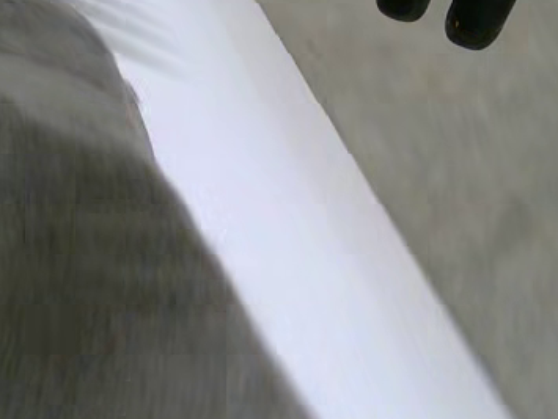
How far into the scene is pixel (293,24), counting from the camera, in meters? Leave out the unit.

0.782

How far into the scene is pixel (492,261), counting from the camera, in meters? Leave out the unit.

0.635

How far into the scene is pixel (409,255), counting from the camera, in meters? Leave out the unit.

0.666

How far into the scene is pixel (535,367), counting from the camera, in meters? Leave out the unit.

0.607

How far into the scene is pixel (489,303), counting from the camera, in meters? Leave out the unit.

0.633

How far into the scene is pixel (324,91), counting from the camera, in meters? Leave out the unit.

0.747

